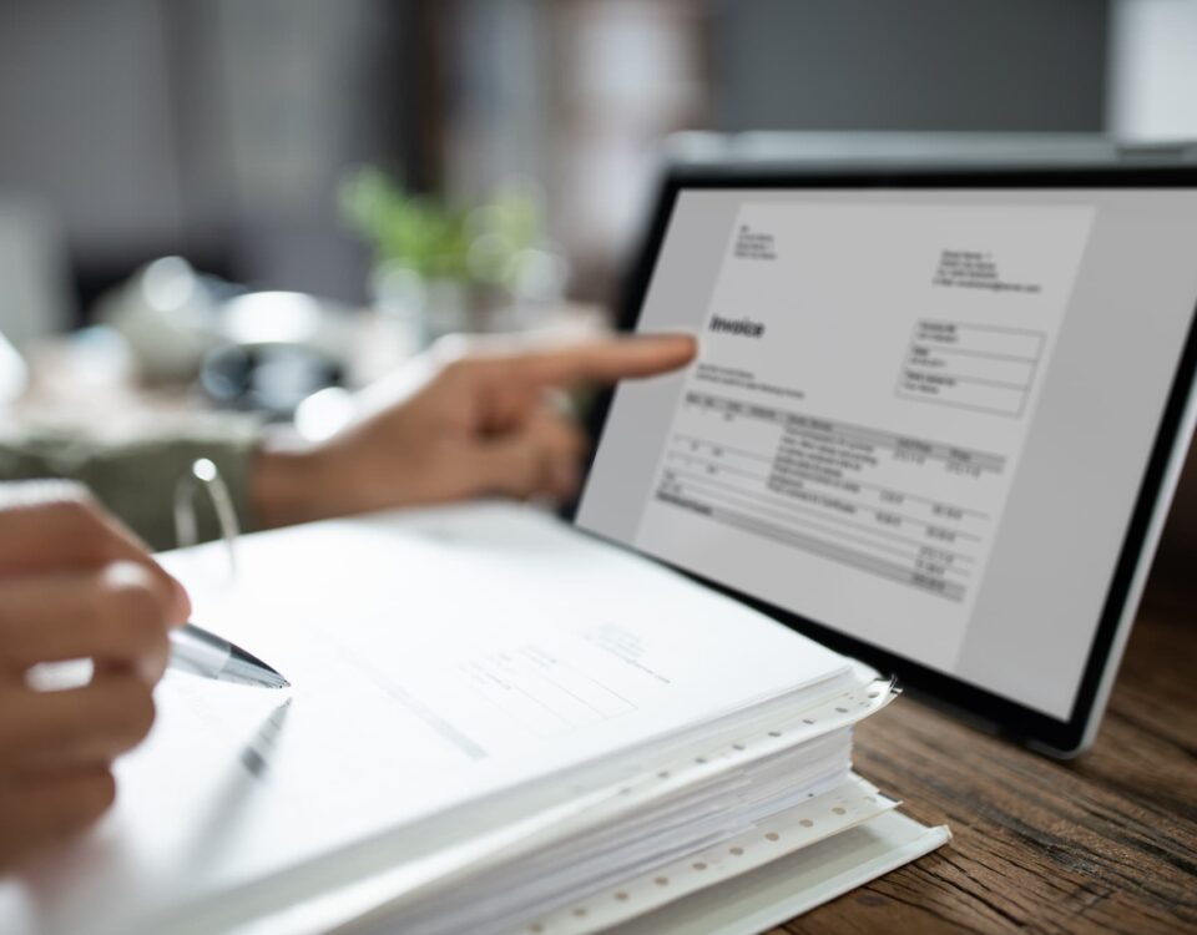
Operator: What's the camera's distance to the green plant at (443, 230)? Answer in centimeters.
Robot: The depth is 117.5 cm.
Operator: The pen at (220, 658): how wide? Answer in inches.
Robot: Maybe 0.4 in.
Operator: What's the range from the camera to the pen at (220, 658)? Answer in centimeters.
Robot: About 43.3 cm.
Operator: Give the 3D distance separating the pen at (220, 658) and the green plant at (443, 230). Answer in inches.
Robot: roughly 30.6 in
